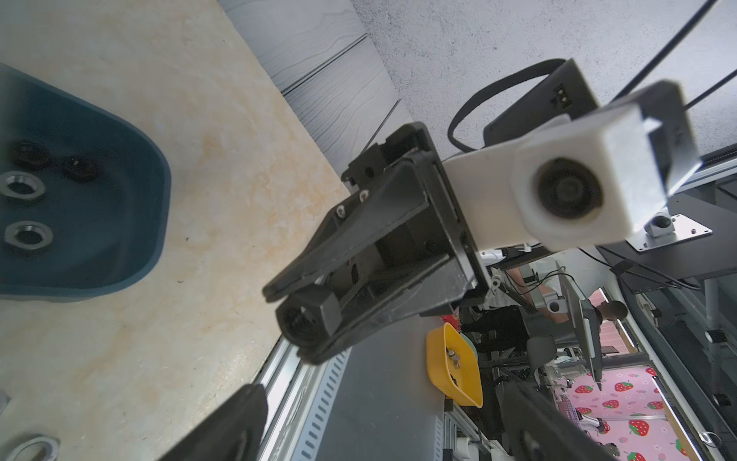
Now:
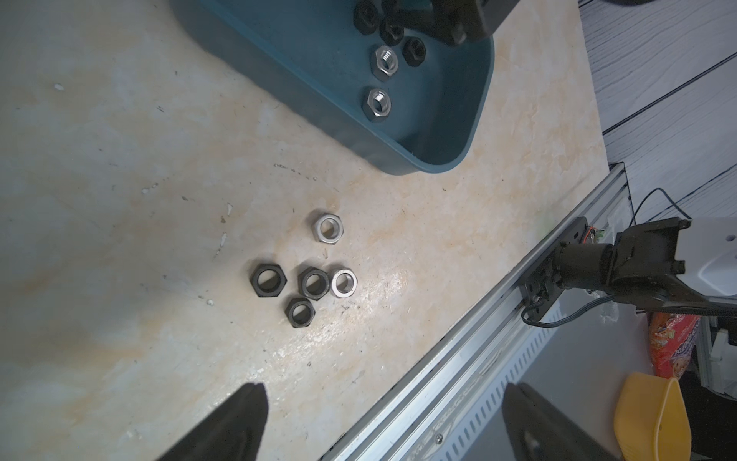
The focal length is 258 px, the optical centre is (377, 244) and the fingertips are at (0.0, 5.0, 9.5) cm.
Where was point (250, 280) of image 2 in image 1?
out of view
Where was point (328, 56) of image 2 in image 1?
out of view
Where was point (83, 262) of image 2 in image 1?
out of view
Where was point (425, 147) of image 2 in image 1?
[127, 256]
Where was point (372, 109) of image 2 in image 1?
[17, 245]
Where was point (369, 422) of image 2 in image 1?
out of view
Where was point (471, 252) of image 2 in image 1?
[238, 322]
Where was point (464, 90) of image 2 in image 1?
[151, 194]
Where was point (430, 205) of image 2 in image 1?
[164, 304]
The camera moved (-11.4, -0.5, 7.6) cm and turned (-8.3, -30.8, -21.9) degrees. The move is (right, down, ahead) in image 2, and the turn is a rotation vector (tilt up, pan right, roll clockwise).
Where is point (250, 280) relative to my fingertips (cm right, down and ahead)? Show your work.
Same point in image 1: out of view, so can't triangulate
Depth by eye ≈ 19.2 cm
Right of the camera = (x - centre x) · depth / focal length = (250 - 377) · 19.2 / 258 = -9.5 cm
Down from the camera = (y - centre y) · depth / focal length = (280 - 244) · 19.2 / 258 = 2.7 cm
From the fingertips = (right, down, depth) - fingertips = (-9.5, 2.7, 19.2) - (0.0, 5.0, 9.5) = (-9.5, -2.3, 9.7) cm
Would the fingertips close on that exact spot? no
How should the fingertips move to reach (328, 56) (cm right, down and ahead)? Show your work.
Same point in image 1: out of view, so can't triangulate
Depth by eye ≈ 22.3 cm
Right of the camera ≈ -4.2 cm
Down from the camera ≈ -15.2 cm
From the fingertips = (right, down, depth) - fingertips = (-4.2, -15.2, 22.3) - (0.0, 5.0, 9.5) = (-4.2, -20.2, 12.8) cm
Would the fingertips close on that exact spot? no
